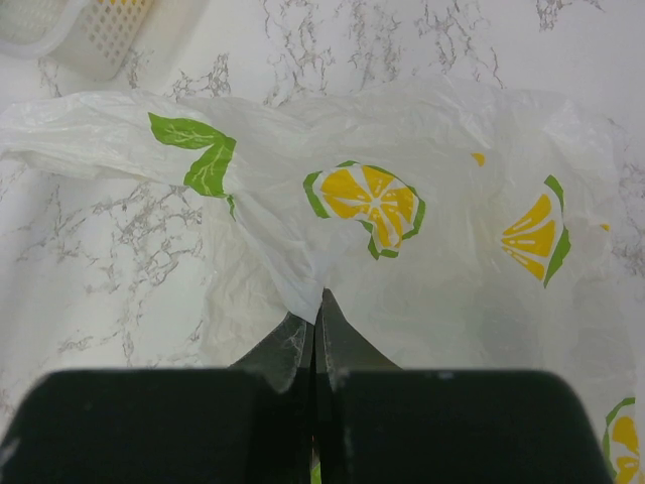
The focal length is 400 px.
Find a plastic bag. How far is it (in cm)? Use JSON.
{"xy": [446, 204], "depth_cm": 33.9}
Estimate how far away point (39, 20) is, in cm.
46.1
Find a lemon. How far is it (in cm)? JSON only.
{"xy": [536, 241], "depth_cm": 33.7}
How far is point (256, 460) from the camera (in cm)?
4.0
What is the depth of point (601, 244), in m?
0.326
